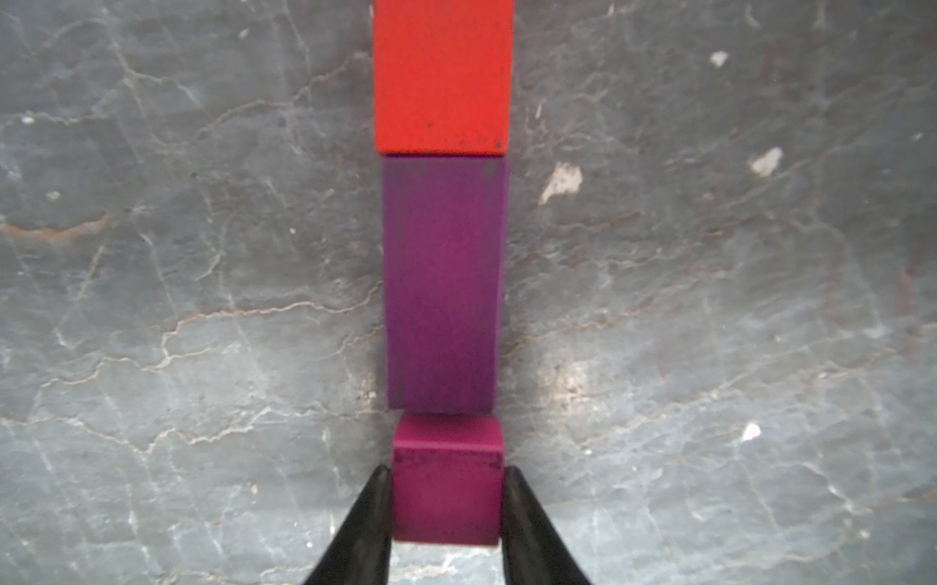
The separation between the fingertips and the magenta block at (447, 468) measures 1.7 centimeters.
The separation between the fingertips and the red block at (440, 41) measures 10.3 centimeters.
The separation between the fingertips and the long purple block at (444, 193) measures 7.5 centimeters.
